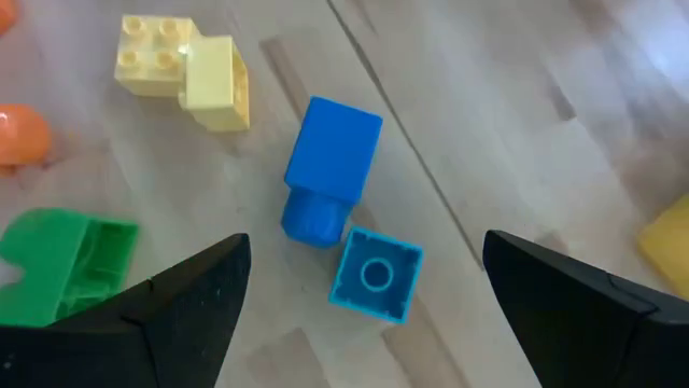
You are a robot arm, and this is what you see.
<question>lateral delta fingertips to the green block at (59, 264)
In centimetres, please. Number only. Use signs: + is right.</question>
<answer>-11.7</answer>
<question>you're the gripper. is the yellow block at (190, 59) less than 20 centimetres from your fingertips? Yes or no?</question>
<answer>yes</answer>
<question>If the hand keeps moving straight where it points, how far until the fingertips are level with the green block at (59, 264) in centimetres? Number only.</question>
<answer>1.6</answer>
